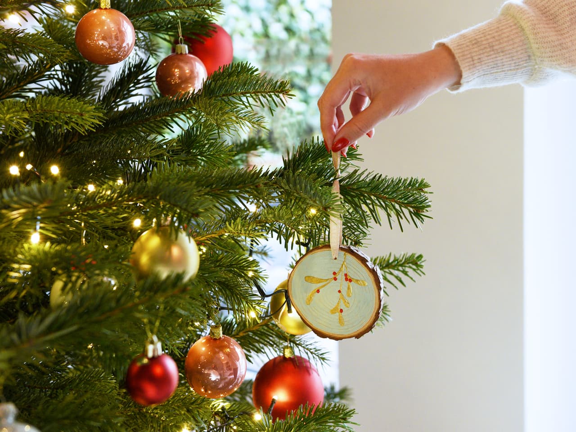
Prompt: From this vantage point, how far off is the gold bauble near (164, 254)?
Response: 0.658 m

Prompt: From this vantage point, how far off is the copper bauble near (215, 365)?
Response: 0.792 m

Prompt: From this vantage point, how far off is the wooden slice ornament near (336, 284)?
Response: 0.771 m

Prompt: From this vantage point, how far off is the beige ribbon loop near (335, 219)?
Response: 0.755 m

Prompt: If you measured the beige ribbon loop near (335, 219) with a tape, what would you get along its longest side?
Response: 0.102 m

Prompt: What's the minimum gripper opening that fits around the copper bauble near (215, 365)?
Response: 0.060 m

